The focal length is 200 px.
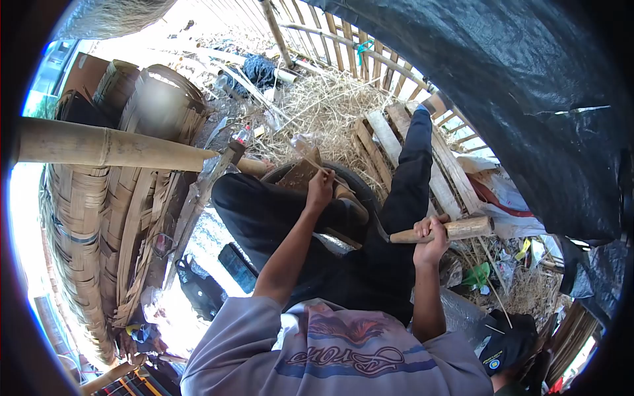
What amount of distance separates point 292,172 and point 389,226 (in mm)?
405

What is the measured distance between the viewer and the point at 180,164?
0.500 meters

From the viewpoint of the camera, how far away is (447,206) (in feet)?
2.410

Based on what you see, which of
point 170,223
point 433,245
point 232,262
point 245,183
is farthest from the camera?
point 170,223

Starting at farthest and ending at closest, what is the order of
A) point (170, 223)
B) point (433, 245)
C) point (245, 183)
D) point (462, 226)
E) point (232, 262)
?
point (170, 223)
point (232, 262)
point (245, 183)
point (433, 245)
point (462, 226)

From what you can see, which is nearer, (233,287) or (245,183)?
(245,183)

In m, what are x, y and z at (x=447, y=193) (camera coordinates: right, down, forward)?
(0.525, -0.003, 0.752)

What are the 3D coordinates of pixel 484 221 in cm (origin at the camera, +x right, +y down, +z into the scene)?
(25.9, 4.4, 25.2)

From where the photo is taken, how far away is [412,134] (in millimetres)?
714

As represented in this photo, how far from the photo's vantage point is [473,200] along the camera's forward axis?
0.726 metres

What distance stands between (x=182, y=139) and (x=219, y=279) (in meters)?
0.506

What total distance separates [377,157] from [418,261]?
56.3 centimetres

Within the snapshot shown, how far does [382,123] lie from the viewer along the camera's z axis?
32.64 inches

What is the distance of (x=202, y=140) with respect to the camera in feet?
4.170

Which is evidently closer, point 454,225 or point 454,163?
point 454,225

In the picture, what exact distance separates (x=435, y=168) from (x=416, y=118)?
23.2cm

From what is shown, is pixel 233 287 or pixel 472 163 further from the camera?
pixel 472 163

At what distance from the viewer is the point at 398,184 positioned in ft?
1.866

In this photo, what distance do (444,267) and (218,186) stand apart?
1.176 m

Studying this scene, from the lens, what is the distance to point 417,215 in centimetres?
49.4

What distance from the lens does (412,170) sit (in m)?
0.535

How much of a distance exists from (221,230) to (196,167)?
232mm

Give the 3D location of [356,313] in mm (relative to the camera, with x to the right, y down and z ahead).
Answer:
(60, 222, 328)
